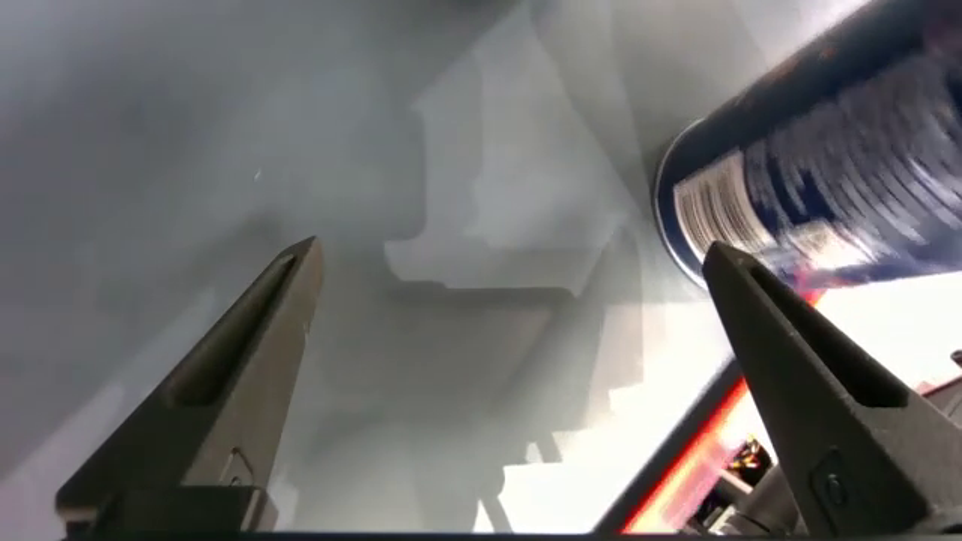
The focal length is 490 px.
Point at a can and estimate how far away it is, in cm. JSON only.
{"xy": [809, 178], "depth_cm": 10.2}
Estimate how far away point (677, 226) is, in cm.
15.8
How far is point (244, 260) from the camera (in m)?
0.163
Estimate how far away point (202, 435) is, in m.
0.072
